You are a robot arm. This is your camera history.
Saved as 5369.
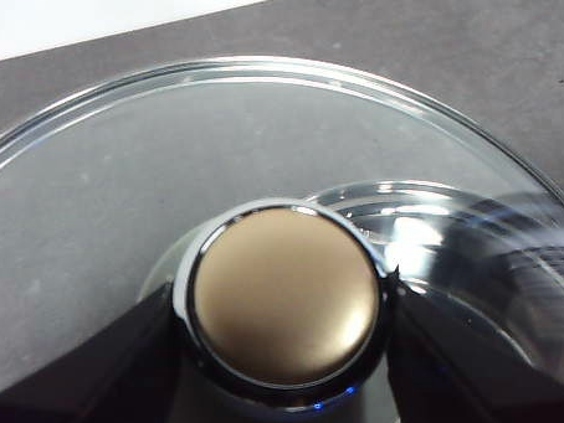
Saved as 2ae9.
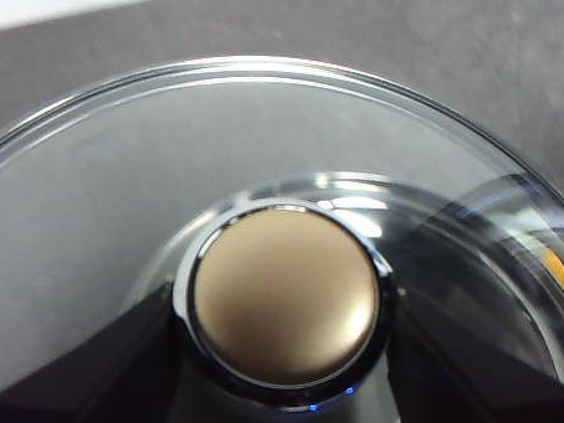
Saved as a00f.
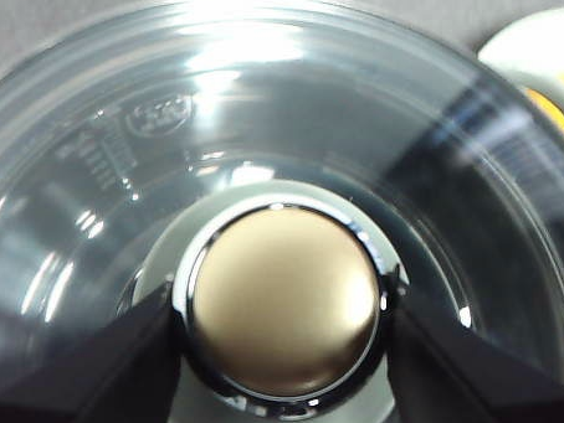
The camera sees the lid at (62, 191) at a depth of 18.1 cm.
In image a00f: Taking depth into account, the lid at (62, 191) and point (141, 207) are 2.7 cm apart.
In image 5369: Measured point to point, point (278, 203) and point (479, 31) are 68.2 cm apart.
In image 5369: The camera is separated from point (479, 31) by 70.5 cm.
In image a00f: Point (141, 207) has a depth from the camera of 19.7 cm.
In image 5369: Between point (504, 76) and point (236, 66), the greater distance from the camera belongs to point (504, 76).
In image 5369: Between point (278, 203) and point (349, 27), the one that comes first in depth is point (278, 203).
